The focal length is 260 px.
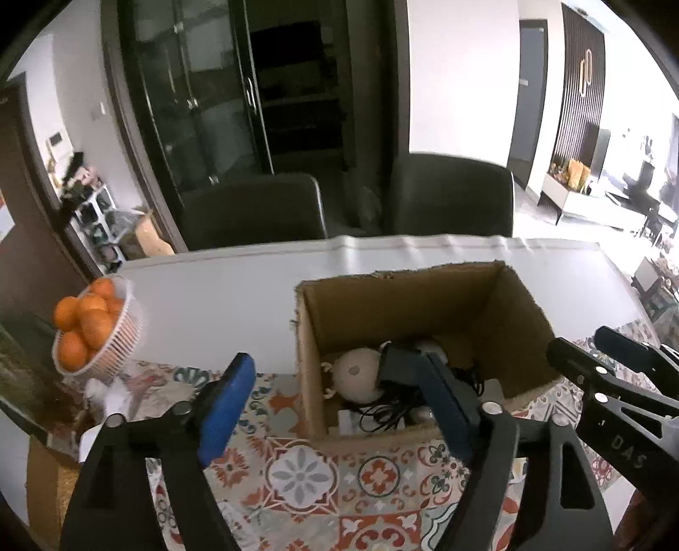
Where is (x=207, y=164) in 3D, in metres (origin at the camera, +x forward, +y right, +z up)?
(1.280, -0.760, 0.733)

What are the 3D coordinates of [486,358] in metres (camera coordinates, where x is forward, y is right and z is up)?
(0.304, 0.203, -0.096)

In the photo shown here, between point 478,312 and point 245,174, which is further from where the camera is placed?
point 245,174

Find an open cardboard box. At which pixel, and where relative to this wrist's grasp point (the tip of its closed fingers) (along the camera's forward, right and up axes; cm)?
(382, 305), offset (14.9, 5.0, 1.6)

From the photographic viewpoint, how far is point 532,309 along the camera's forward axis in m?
0.211

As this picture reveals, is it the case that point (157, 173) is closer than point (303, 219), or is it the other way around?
point (303, 219)

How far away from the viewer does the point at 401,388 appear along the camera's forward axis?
0.264m

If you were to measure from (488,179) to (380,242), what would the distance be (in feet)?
1.310

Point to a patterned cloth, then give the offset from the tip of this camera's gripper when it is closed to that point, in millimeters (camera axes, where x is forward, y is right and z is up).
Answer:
(306, 470), offset (124, -36, -183)

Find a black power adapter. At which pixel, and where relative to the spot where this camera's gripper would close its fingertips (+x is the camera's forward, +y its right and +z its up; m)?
(403, 365), offset (0.141, 0.073, -0.050)

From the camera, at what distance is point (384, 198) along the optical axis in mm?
1539

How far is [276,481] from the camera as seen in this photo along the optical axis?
0.801ft

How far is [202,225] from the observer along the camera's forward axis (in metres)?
0.584

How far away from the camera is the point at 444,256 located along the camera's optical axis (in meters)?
0.487

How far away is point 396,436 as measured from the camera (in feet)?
0.526

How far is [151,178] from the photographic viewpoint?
1216 mm

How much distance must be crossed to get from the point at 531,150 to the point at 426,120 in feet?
7.921

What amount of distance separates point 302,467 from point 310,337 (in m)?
0.165

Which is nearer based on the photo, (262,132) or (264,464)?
(264,464)

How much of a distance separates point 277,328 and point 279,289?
3.31 inches

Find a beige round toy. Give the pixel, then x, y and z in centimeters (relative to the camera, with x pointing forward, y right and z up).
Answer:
(356, 375), at (28.8, 2.3, -10.0)
